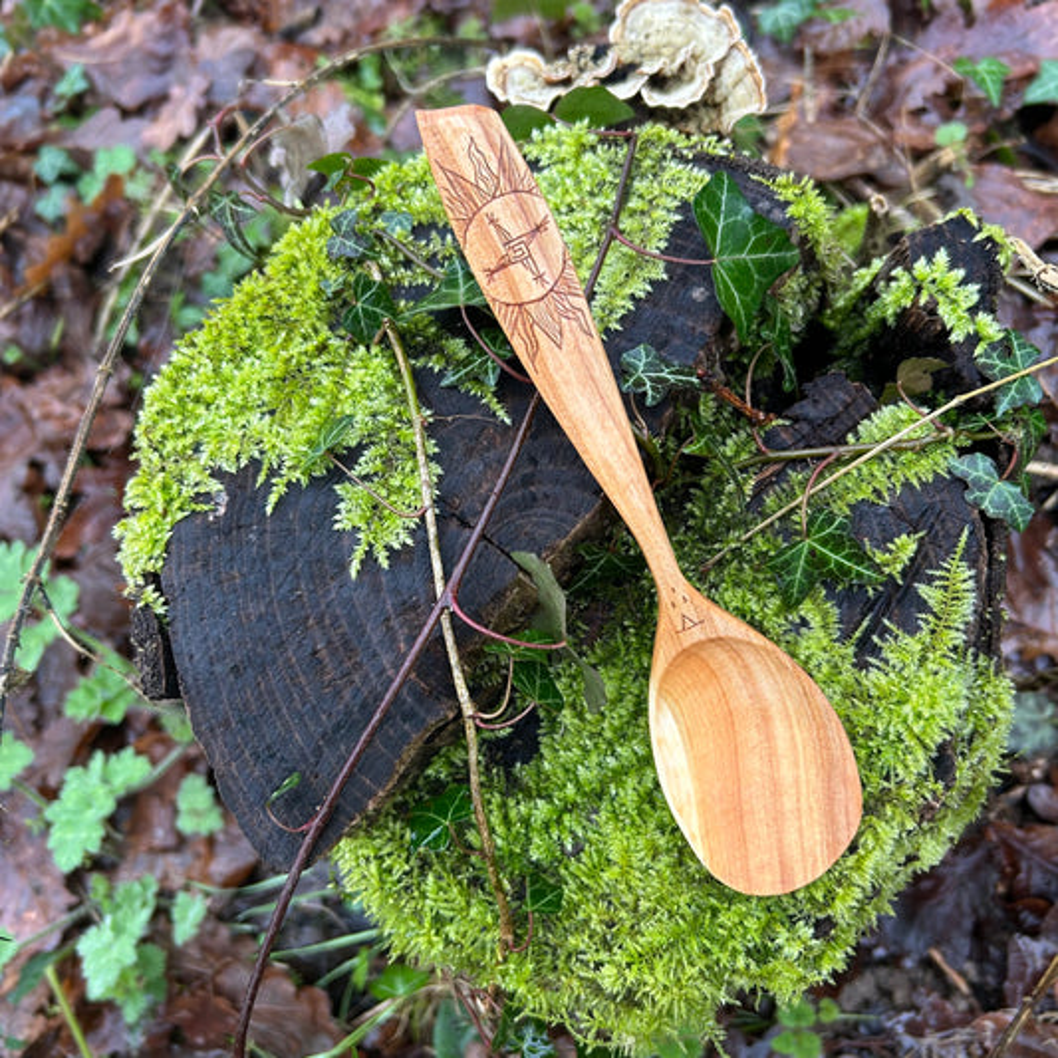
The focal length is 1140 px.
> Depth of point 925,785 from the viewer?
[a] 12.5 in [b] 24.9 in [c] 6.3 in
a
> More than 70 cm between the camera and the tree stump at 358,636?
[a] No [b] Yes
a
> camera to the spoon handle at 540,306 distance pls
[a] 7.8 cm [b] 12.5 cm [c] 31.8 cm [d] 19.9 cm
c
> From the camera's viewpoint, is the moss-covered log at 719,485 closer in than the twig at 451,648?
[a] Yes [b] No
b
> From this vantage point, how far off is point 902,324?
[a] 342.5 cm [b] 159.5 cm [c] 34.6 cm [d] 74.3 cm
c
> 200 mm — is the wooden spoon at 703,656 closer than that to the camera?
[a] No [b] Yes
a
